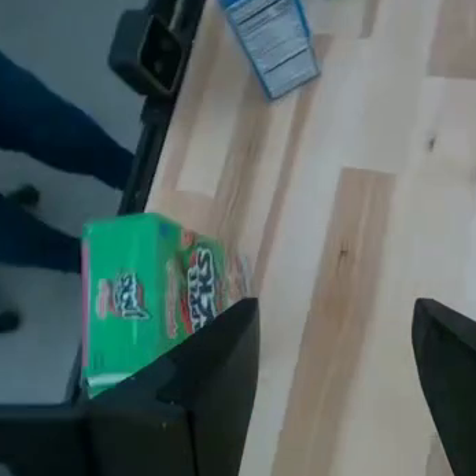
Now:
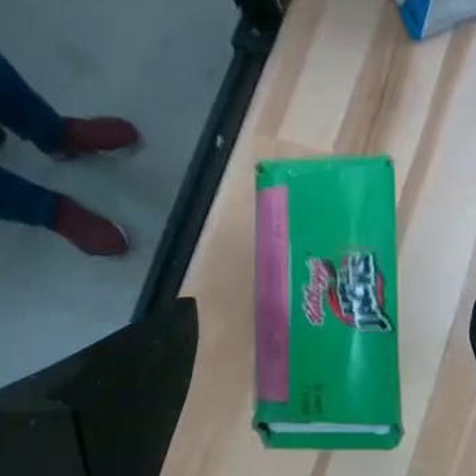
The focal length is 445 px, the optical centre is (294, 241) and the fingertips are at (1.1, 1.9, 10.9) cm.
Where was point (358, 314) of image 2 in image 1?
[124, 310]
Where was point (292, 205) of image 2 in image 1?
[96, 250]
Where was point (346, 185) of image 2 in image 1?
[126, 236]
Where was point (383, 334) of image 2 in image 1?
[141, 321]
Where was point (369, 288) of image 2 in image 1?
[132, 294]
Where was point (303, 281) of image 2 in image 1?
[96, 295]
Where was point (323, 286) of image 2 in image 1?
[105, 296]
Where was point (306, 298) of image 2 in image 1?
[97, 304]
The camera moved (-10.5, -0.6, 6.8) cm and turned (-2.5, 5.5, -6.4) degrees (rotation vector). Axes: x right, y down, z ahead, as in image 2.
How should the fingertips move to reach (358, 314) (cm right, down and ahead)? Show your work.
Same point in image 1: (124, 310)
Lens distortion: small
Corrected for the turn = (124, 310) rotated by (2.5, -5.5, 6.4) degrees = (68, 270)
Parallax in x = 68 - 358 = -290 px
Pixels from centre = 68 - 294 = -226 px
Depth = (focal length * move right - pixels from centre * move ahead) / parallax = (445 * (-10.5) - (-226) * 6.8) / (-290) = (-4672.5 - (-1536.8)) / (-290) = -3135.7 / (-290) = 10.8 cm
Right of the camera = (x - centre x) * depth / focal length = (358 - 294) * 10.8 / 445 = 1.6 cm
Down from the camera = (y - centre y) * depth / focal length = (314 - 241) * 10.8 / 445 = 1.8 cm
Offset = (right, down, depth) - fingertips = (1.6, 1.8, 10.8) - (1.1, 1.9, 10.9) = (0.5, -0.1, -0.1) cm
Between the fingers? yes
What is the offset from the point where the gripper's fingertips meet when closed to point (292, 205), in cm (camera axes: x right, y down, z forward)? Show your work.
Same point in image 1: (96, 250)
Lens distortion: small
Corrected for the turn = (96, 250) rotated by (2.5, -5.5, 6.4) degrees = (44, 205)
Parallax in x = 44 - 292 = -248 px
Pixels from centre = 44 - 294 = -250 px
Depth = (focal length * move right - pixels from centre * move ahead) / parallax = (445 * (-10.5) - (-250) * 6.8) / (-248) = (-4672.5 - (-1700)) / (-248) = -2972.5 / (-248) = 12.0 cm
Right of the camera = (x - centre x) * depth / focal length = (292 - 294) * 12.0 / 445 = -0.1 cm
Down from the camera = (y - centre y) * depth / focal length = (205 - 241) * 12.0 / 445 = -1.0 cm
Offset = (right, down, depth) - fingertips = (-0.1, -1.0, 12.0) - (1.1, 1.9, 10.9) = (-1.2, -2.9, 1.1) cm
Between the fingers? no
